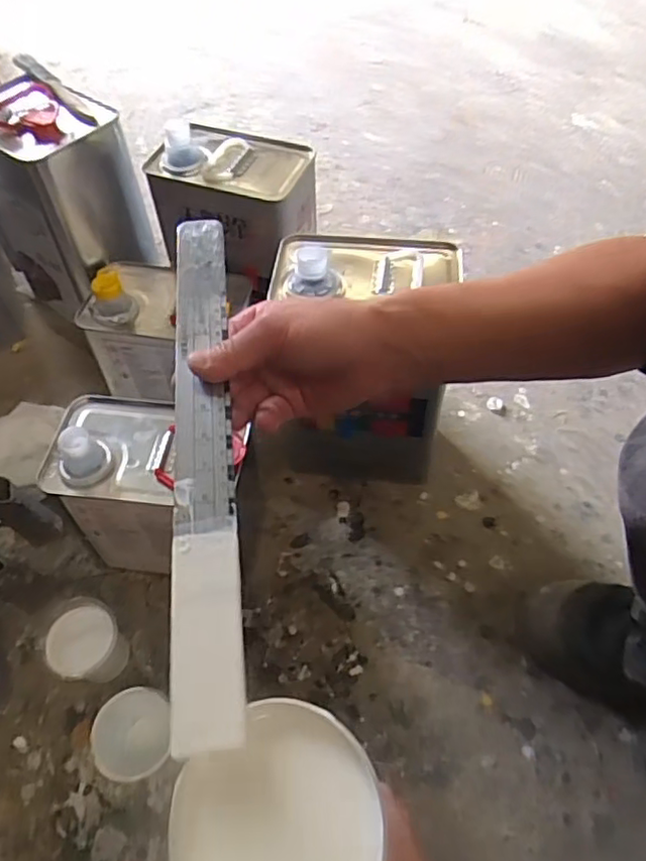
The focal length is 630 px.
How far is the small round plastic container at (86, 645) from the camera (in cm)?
58.3
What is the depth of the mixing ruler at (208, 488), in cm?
35.5
